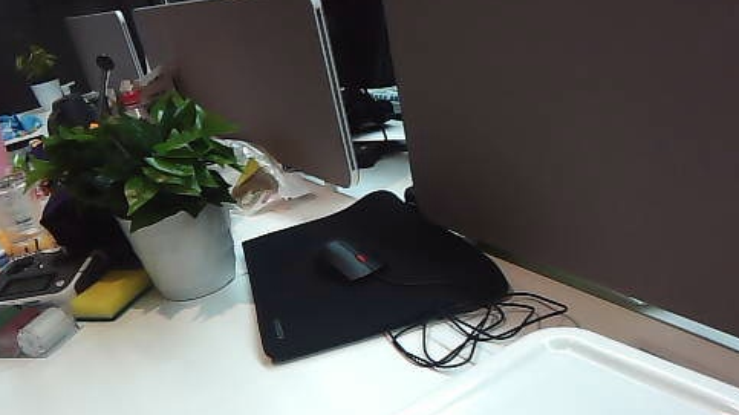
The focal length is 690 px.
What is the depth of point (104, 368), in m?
0.857
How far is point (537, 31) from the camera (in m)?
0.663
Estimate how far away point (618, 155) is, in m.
0.638
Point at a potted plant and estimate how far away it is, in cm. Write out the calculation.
Position in the image: (150, 169)
Edge pixels: (122, 229), (215, 115)
Span in the image = √((215 − 122)² + (229 − 115)²) = 147 px
Actual span ≈ 19.1 cm
Distance = focal length × actual span ÷ span in the image = 690 × 19.1 ÷ 147 = 89.7 cm
